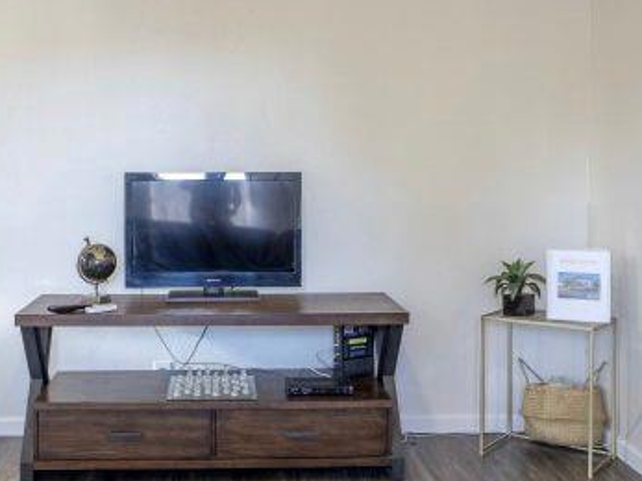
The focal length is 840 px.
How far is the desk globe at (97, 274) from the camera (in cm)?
373.0
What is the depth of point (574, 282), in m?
3.658
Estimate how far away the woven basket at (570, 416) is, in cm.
379.7
